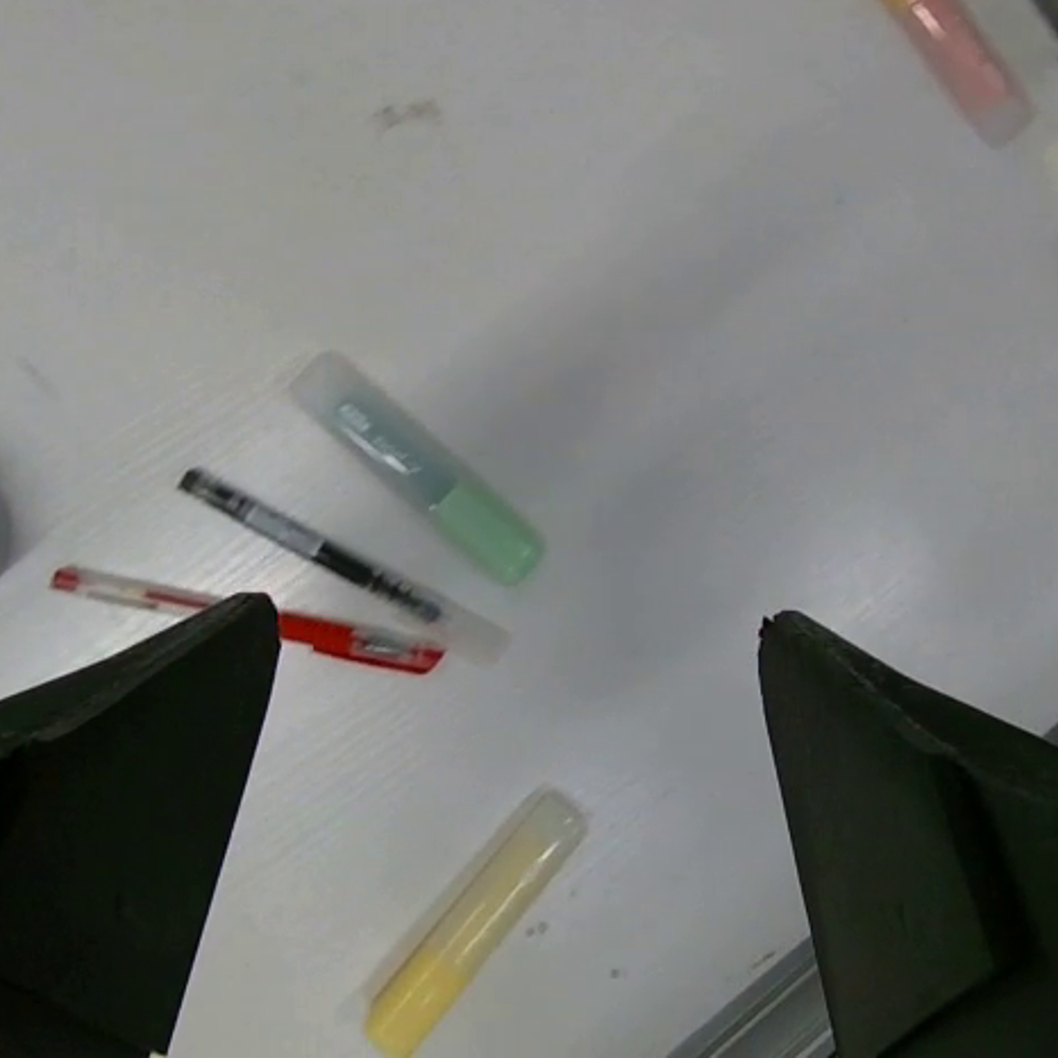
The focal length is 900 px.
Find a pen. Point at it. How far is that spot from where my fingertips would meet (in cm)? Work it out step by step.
Where the fingertips would meet: at (513, 621), depth: about 14.9 cm
Pen: at (455, 625), depth: about 36.2 cm
Forward = object depth - fingertip depth = 36.2 - 14.9 = 21.3 cm
Right of the fingertips: about -3.2 cm
Down from the fingertips: about 2.6 cm
Straight-line distance = sqrt(forward^2 + right^2 + down^2) = sqrt(21.3^2 + (-3.2)^2 + 2.6^2) = 21.7 cm
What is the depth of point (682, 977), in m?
0.385
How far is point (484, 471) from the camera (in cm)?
36.2
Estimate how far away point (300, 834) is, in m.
0.354
